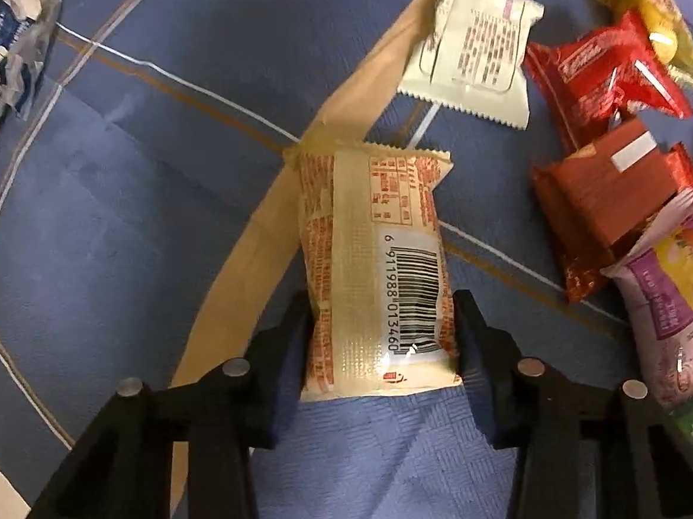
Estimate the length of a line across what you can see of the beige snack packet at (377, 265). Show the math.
Actual span ≈ 4.4 cm
Edge pixels: (306, 270), (445, 262)
Span in pixels = √((445 − 306)² + (270 − 262)²) = 139 px
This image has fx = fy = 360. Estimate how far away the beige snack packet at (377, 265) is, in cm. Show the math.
Depth = focal length × actual span ÷ span in pixels = 360 × 4.4 ÷ 139 = 11.4 cm
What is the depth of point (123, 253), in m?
0.146
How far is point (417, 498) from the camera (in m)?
0.120
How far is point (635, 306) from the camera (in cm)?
12.5
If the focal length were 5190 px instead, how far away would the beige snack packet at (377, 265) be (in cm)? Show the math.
Depth = focal length × actual span ÷ span in pixels = 5190 × 4.4 ÷ 139 = 164.3 cm
